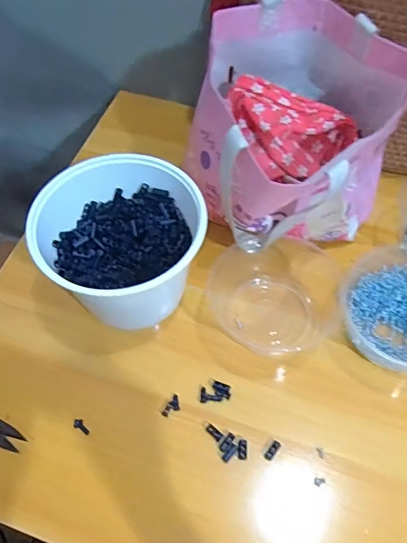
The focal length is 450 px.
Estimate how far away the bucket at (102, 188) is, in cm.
48.3
